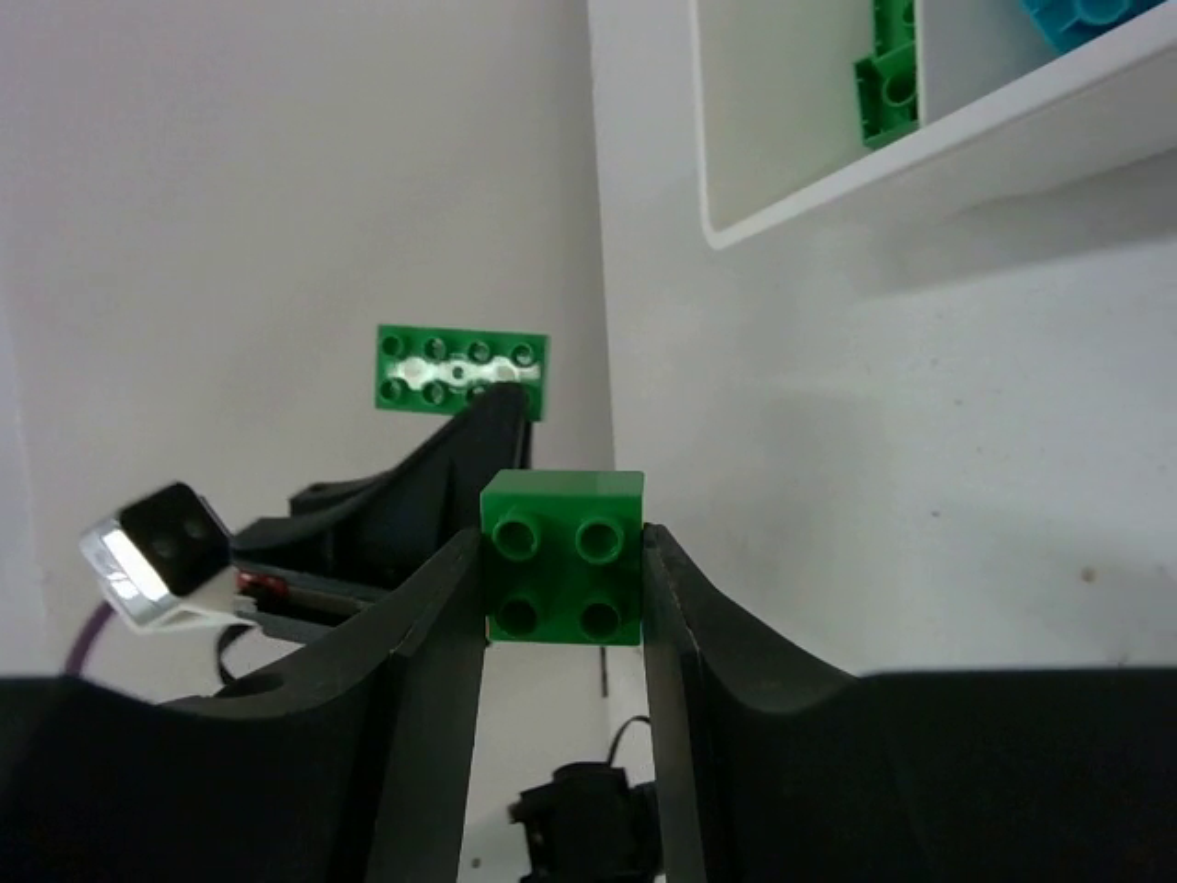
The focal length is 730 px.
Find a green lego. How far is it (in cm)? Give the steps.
Pixel: (561, 532)
Opposite edges: (562, 471), (562, 642)
Span in pixels = 642 − 471 = 171 px
Physical span ≈ 3.4 cm
Distance = focal length × physical span / span in pixels = 730 × 3.4 / 171 = 14.5 cm
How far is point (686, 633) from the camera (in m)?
0.09
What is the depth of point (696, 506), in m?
0.55
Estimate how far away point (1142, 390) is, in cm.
21.2
